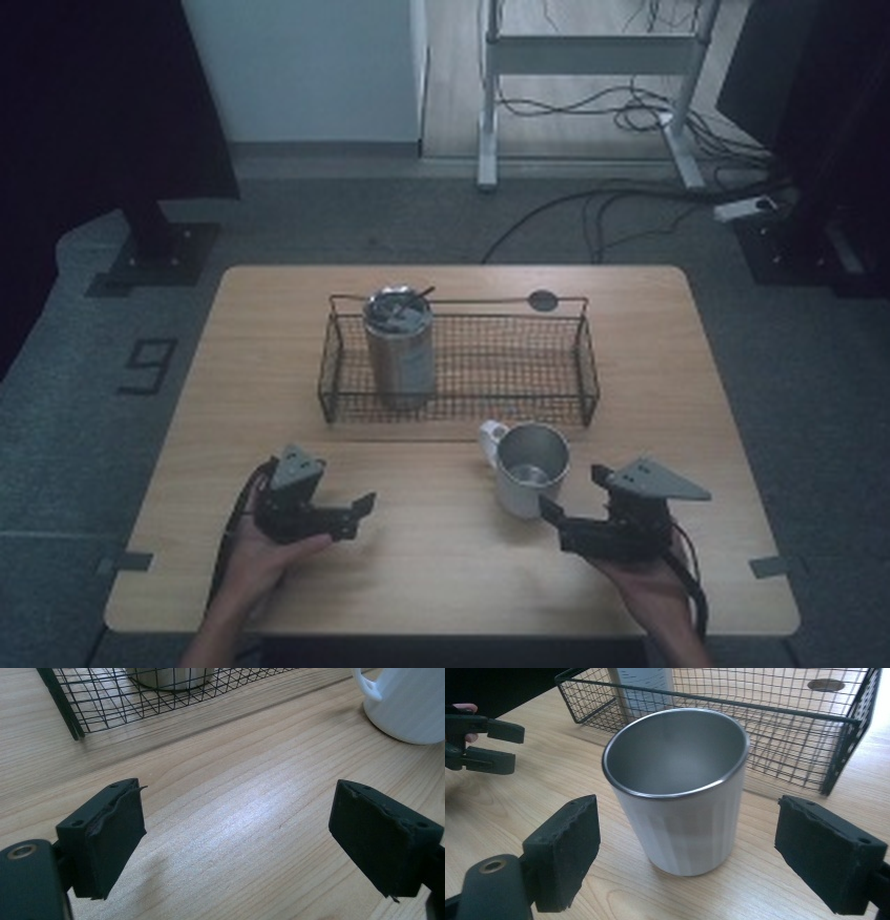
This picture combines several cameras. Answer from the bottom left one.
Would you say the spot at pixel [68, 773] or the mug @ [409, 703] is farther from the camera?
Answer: the mug @ [409, 703]
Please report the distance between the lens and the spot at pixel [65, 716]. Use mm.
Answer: roughly 138 mm
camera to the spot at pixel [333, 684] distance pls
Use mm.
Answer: roughly 251 mm
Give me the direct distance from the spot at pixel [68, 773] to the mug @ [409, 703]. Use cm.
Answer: roughly 26.5 cm
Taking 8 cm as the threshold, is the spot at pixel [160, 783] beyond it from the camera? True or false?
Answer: true
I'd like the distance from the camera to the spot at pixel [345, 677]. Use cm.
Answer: roughly 26.3 cm
